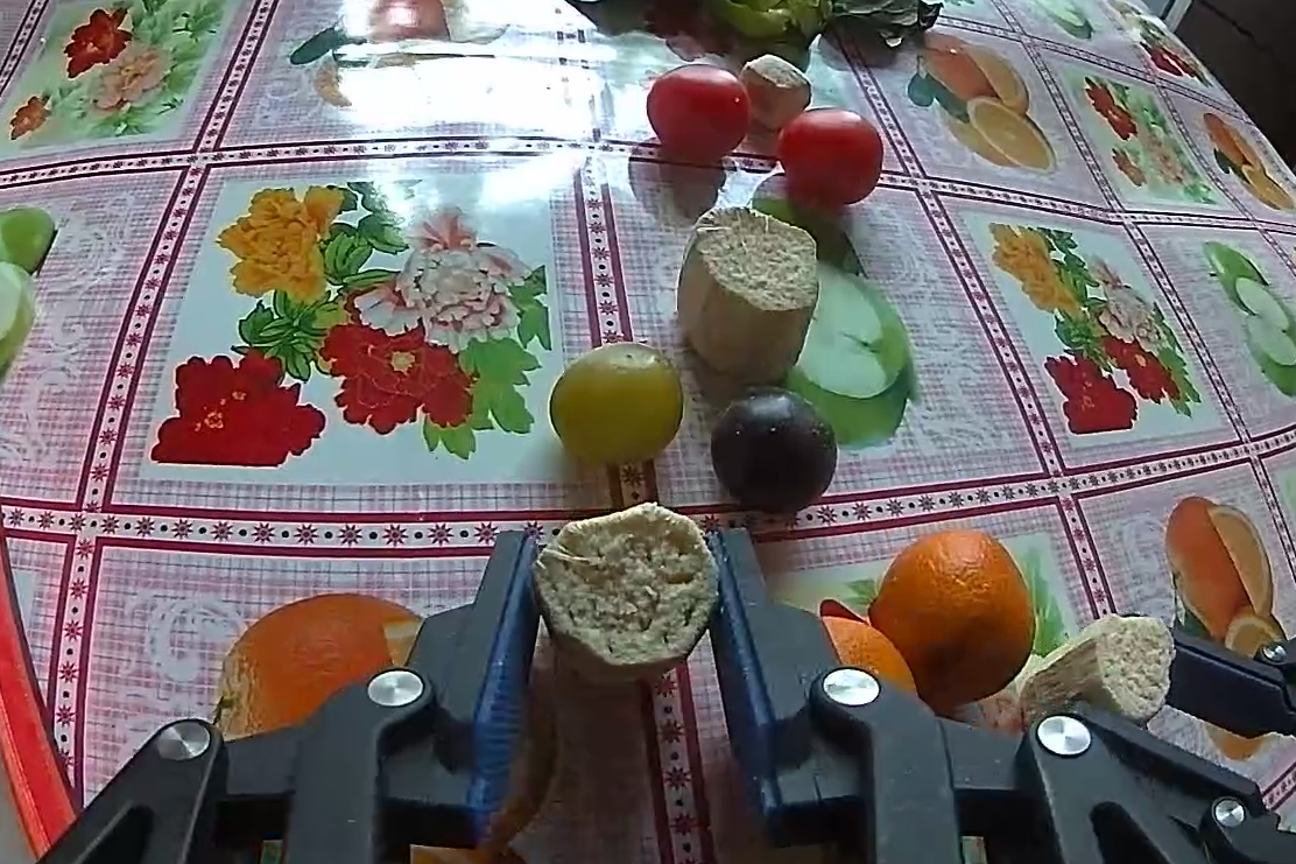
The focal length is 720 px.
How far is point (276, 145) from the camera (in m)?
0.20
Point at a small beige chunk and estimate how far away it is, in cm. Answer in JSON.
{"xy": [775, 86], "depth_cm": 22.5}
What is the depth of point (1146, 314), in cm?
23.1
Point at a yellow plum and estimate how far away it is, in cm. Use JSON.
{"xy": [615, 401], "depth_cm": 14.5}
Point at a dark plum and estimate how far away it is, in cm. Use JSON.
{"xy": [773, 448], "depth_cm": 14.5}
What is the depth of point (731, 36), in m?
0.27
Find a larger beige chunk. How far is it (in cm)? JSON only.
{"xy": [749, 293], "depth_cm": 15.9}
